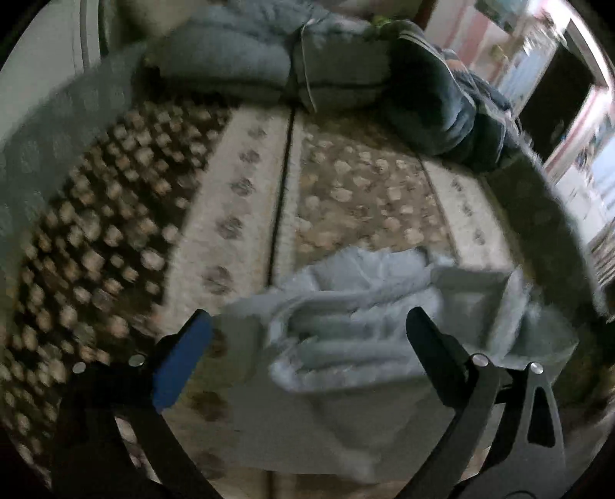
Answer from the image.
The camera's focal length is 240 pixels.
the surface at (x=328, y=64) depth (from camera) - 59.6 cm
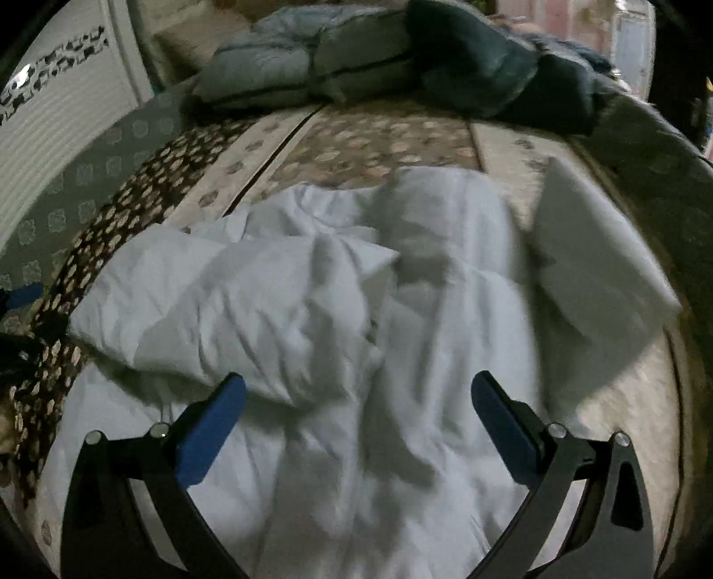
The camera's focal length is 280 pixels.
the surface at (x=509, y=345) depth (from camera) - 16.8 cm
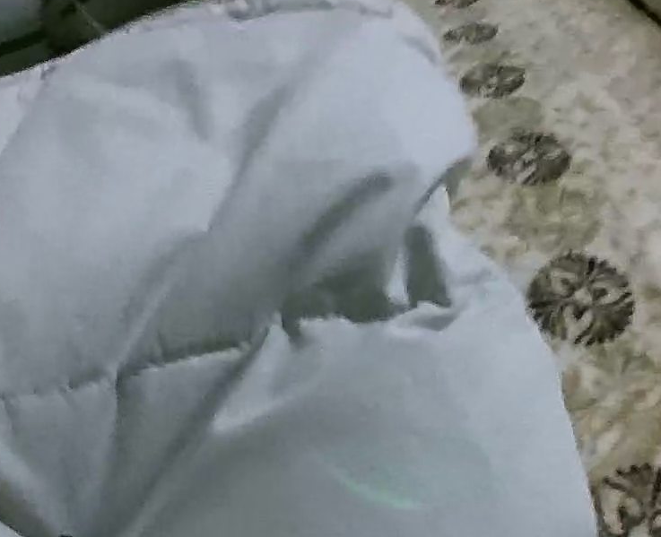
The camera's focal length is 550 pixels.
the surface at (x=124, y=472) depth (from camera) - 10.5 cm
